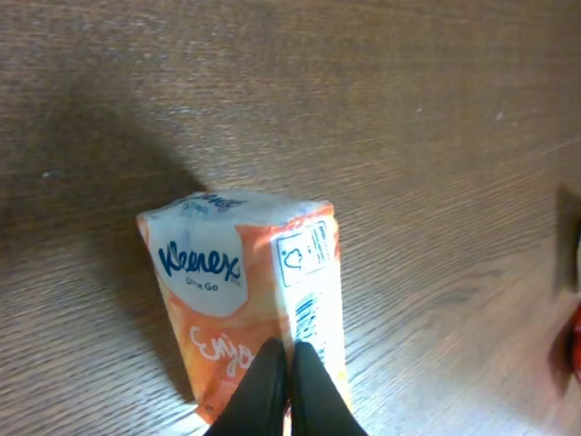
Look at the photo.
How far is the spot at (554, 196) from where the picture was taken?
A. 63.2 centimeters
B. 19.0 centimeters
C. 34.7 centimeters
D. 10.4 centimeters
C.
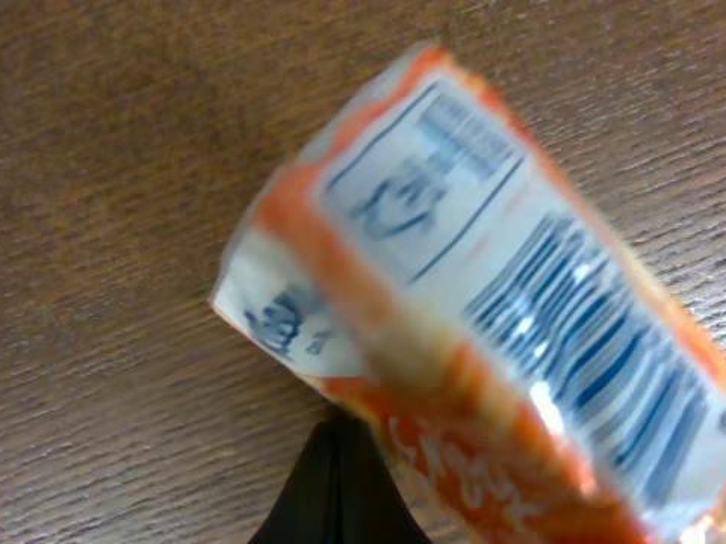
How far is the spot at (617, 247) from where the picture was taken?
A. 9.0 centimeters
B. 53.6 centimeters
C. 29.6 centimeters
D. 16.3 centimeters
A.
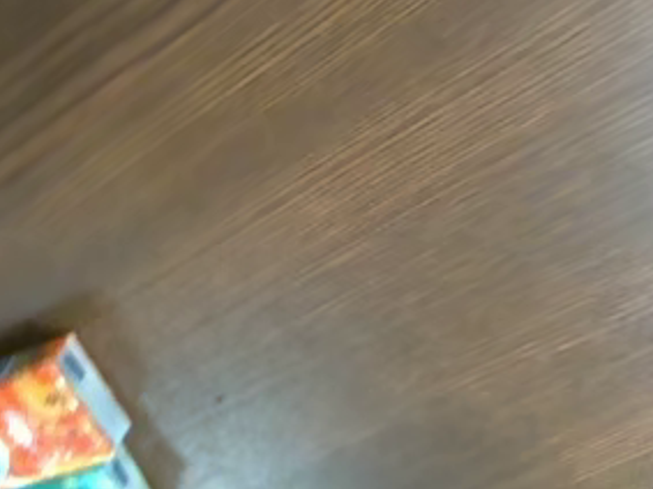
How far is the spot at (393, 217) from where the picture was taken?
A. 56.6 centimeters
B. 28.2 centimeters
B.
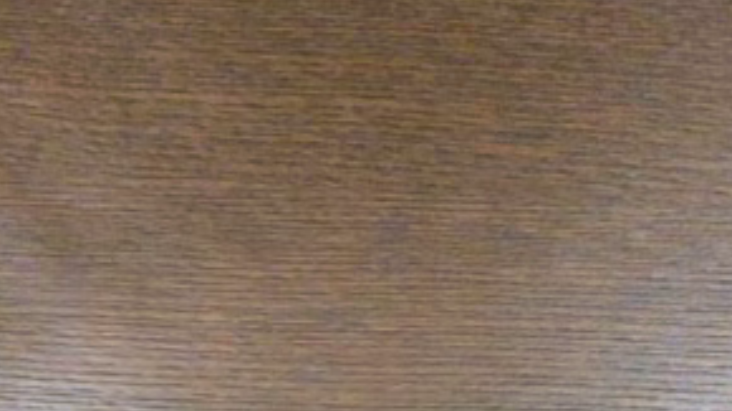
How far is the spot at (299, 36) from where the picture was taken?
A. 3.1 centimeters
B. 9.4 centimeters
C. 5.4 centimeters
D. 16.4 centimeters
D.
